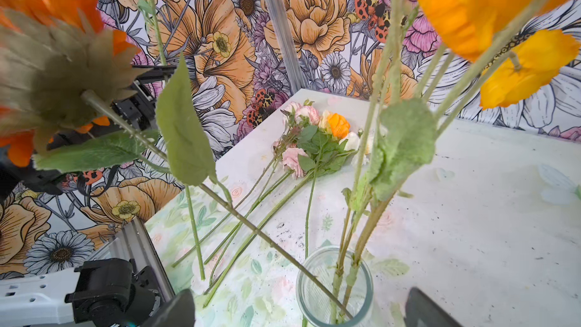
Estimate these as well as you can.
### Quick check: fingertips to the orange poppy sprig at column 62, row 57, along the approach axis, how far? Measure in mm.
Around 50 mm forward.

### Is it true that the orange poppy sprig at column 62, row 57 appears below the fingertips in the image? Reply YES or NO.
NO.

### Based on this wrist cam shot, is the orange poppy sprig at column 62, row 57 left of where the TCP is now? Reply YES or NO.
YES

